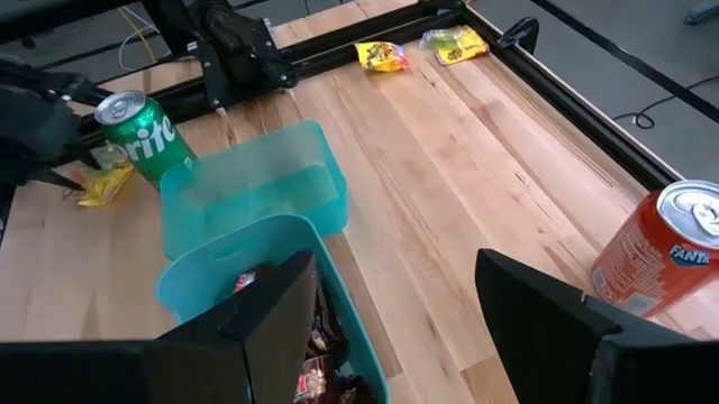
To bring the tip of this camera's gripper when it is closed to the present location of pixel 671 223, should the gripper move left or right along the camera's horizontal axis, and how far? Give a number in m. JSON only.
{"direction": "right", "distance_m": 0.191}

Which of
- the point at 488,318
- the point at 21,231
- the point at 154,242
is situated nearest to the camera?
the point at 488,318

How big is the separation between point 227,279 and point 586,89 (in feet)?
6.331

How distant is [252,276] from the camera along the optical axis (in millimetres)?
353

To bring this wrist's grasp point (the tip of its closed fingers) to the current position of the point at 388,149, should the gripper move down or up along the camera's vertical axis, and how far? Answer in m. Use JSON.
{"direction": "up", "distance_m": 0.087}

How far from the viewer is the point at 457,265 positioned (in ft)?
1.215

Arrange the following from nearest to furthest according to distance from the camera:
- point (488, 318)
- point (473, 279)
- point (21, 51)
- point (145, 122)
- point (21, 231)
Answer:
point (488, 318) < point (473, 279) < point (145, 122) < point (21, 231) < point (21, 51)

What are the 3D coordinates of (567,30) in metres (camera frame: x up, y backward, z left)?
(0.962, -2.023, -1.127)

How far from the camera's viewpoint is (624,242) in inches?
10.98

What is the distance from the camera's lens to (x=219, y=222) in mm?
439

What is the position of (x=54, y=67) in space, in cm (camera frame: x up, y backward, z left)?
(87.5, -234.4, 203.1)

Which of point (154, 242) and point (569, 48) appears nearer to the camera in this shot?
point (154, 242)

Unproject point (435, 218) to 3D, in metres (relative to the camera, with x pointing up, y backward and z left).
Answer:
(-0.018, -0.405, -0.076)

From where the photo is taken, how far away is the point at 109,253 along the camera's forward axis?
0.431 metres

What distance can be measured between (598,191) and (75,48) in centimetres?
322.8

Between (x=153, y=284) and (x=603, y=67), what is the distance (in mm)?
2150

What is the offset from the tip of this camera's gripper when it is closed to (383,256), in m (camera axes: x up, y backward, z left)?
(-0.039, -0.277, -0.008)

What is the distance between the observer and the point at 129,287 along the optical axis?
0.400m

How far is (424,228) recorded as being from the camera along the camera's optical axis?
0.399 meters

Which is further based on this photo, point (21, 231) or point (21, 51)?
point (21, 51)

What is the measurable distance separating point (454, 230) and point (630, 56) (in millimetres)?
2059

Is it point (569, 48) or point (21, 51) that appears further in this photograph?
point (21, 51)

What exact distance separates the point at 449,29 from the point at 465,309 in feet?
1.536

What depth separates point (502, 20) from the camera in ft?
7.056

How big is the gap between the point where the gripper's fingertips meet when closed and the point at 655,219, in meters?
0.231

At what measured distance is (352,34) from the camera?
618 mm

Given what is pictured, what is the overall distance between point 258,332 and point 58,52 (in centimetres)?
336.4
